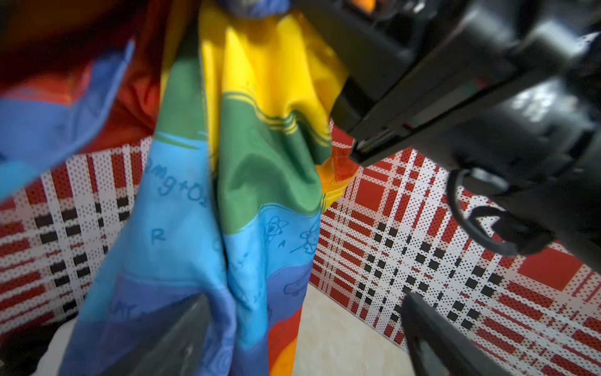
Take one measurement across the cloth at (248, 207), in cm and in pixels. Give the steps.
True size ≈ 7.8 cm
Edge pixels: (140, 186), (319, 222)
Size in pixels = √((319 - 140)² + (222 - 186)²) = 183 px
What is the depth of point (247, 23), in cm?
7.7
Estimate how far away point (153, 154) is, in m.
0.078
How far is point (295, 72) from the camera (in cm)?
8.2
